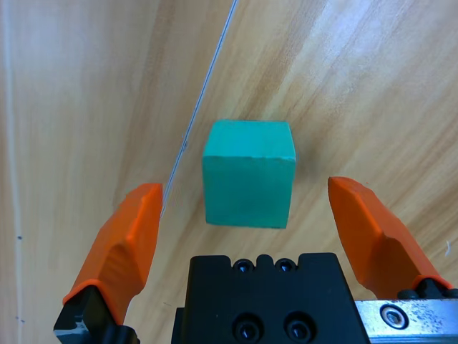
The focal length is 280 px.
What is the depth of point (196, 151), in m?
0.17
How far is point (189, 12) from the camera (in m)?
0.13
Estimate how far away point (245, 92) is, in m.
0.14
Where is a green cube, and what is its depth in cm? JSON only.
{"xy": [248, 159], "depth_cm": 11.9}
